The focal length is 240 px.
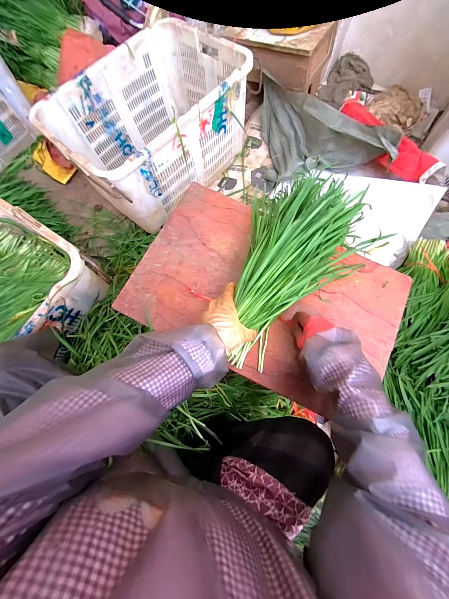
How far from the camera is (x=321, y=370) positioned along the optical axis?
392mm

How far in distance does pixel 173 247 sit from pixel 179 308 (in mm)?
153

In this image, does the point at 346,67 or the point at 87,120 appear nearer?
the point at 87,120

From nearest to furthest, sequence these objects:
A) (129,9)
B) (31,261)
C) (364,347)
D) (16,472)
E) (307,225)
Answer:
(16,472)
(307,225)
(364,347)
(31,261)
(129,9)

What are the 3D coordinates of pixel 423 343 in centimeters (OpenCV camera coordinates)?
(58.1, 12.7, 70.2)

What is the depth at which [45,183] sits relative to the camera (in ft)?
3.80

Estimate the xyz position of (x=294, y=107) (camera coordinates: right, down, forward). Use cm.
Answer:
(30.3, -83.2, 103.9)

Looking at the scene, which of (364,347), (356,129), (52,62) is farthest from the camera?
(52,62)

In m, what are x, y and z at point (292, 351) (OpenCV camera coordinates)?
(0.147, 0.112, 0.520)

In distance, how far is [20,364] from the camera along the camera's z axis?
41.7 centimetres

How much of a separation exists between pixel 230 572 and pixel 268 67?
1.49m

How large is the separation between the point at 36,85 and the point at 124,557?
1908mm

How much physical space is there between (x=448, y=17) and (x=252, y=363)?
171.3cm

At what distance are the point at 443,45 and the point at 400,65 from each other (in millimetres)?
163

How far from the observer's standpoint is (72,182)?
1109 mm

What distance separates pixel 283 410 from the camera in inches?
29.81

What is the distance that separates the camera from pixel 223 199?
616 mm

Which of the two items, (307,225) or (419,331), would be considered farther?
(419,331)

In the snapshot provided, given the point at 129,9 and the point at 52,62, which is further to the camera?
the point at 52,62

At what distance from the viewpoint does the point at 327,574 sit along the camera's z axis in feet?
0.76

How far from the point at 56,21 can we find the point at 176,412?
198.1 centimetres

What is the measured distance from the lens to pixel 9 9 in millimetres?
1189

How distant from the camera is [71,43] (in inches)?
42.17
